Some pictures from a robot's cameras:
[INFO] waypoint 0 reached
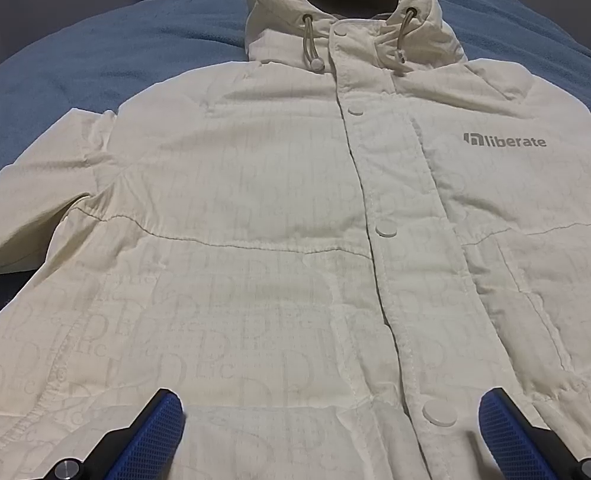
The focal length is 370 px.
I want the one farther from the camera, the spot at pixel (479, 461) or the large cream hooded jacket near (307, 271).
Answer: The large cream hooded jacket near (307, 271), it's more distant.
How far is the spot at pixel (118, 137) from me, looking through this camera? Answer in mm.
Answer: Estimated at 323 millimeters.
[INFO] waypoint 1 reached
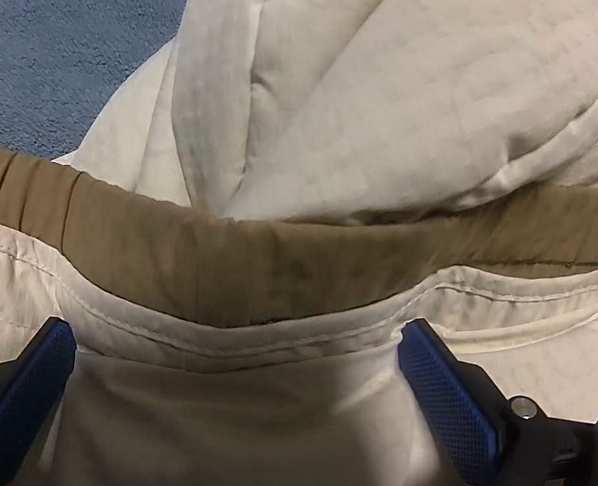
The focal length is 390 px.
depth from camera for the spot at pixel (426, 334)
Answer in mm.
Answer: The depth is 102 millimeters.
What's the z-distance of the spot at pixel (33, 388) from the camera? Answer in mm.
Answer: It's roughly 75 millimeters from the lens.
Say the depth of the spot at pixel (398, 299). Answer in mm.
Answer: The depth is 111 millimeters.
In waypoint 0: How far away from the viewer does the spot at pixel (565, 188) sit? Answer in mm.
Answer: About 252 millimeters.
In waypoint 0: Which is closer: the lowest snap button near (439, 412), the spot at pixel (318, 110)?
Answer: The lowest snap button near (439, 412), I think.
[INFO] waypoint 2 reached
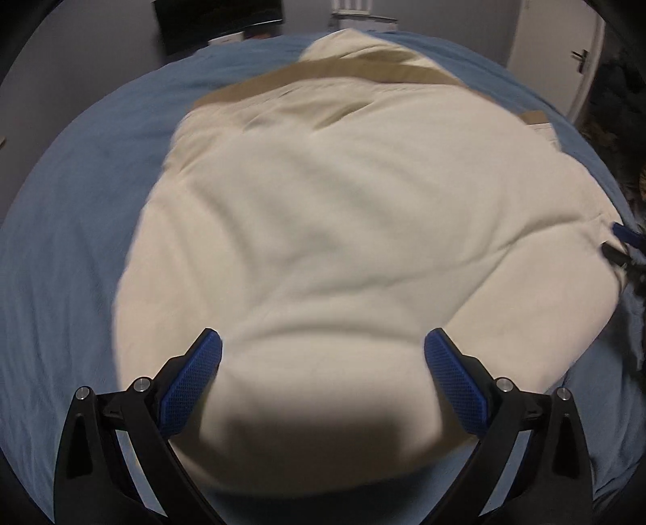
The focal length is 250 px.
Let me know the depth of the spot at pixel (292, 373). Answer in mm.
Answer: Estimated at 105 millimeters.
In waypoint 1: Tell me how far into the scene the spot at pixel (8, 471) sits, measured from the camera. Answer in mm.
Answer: Maybe 56 millimeters.
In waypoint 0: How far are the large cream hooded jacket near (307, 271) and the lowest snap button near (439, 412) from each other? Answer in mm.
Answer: roughly 118 millimeters
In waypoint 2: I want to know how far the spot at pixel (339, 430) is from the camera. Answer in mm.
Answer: Roughly 94 millimeters.
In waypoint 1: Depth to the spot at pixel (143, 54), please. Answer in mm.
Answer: Depth: 137 millimeters.
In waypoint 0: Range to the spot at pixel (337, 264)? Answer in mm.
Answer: Its depth is about 226 millimeters.
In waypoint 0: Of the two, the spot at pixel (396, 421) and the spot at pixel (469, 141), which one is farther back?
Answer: It would be the spot at pixel (469, 141).
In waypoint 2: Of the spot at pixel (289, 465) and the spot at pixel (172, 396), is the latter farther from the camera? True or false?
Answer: False
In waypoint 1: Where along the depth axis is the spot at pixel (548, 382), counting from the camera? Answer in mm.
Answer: Around 115 millimeters.
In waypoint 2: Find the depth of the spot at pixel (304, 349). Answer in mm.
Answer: 109 millimeters from the camera.
